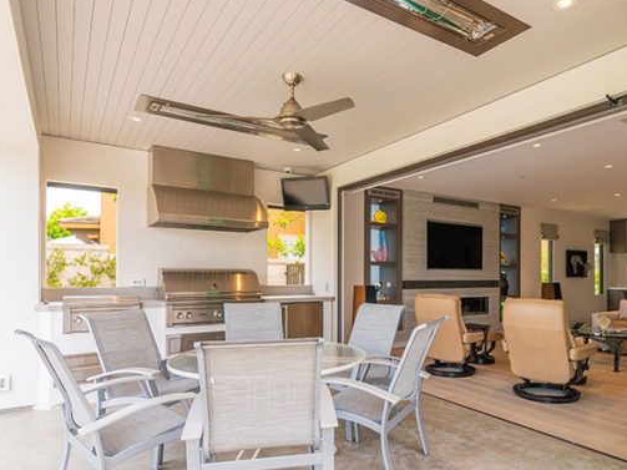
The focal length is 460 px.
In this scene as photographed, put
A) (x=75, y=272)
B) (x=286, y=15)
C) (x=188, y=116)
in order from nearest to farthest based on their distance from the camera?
(x=286, y=15)
(x=188, y=116)
(x=75, y=272)

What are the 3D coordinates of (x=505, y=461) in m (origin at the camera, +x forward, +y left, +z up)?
(2.72, -1.24, -1.47)

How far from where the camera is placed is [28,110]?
3.71 m

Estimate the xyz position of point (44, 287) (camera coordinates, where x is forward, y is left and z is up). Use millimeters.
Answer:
(5231, 2797, -571)

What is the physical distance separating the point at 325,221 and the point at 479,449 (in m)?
3.98

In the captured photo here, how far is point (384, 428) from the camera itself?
8.25 feet

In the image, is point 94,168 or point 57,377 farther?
point 94,168

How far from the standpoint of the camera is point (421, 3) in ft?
7.62

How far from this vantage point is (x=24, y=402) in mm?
4568

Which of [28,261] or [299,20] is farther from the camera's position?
[28,261]

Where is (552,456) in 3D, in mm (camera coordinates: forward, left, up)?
(2757, -1585, -1471)

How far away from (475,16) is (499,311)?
7316 mm

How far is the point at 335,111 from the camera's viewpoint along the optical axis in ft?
10.1

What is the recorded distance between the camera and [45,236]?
523 centimetres

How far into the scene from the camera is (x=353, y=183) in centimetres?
594

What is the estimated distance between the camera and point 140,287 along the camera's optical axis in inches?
222

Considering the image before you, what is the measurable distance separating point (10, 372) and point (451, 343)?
435 centimetres

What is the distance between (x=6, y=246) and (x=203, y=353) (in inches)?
139

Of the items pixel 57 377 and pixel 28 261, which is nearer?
pixel 57 377

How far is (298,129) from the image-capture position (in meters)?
3.21

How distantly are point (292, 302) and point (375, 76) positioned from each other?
319 centimetres

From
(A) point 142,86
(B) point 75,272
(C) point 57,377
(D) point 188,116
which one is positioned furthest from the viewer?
(B) point 75,272

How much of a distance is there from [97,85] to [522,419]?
14.3 feet
